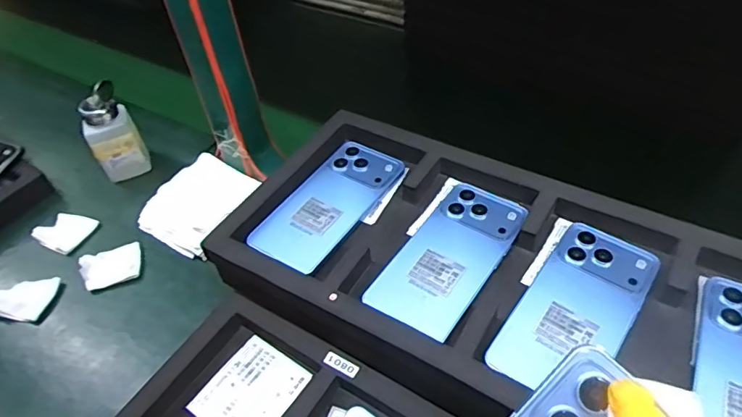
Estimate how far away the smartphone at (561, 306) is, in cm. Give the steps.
Opposite edges: (608, 233), (530, 389)
True size across the line of sight ≈ 13.5 cm
Size in the image = √((608 - 530)² + (389 - 233)²) = 174 px
Focal length ≈ 510 px
Depth = focal length · true size / size in the image = 510 · 13.5 / 174 = 39.6 cm
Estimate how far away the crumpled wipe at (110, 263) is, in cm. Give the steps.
Opposite edges: (79, 272), (141, 255)
True size across the line of sight ≈ 6.9 cm
Size in the image = √((141 - 79)² + (272 - 255)²) = 64 px
Depth = focal length · true size / size in the image = 510 · 6.9 / 64 = 55.0 cm
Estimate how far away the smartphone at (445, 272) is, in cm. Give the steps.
Opposite edges: (491, 193), (400, 322)
True size across the line of sight ≈ 13.6 cm
Size in the image = √((491 - 400)² + (322 - 193)²) = 158 px
Depth = focal length · true size / size in the image = 510 · 13.6 / 158 = 43.9 cm
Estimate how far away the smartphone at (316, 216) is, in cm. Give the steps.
Opposite edges: (273, 259), (381, 153)
True size across the line of sight ≈ 14.6 cm
Size in the image = √((381 - 273)² + (259 - 153)²) = 151 px
Depth = focal length · true size / size in the image = 510 · 14.6 / 151 = 49.3 cm
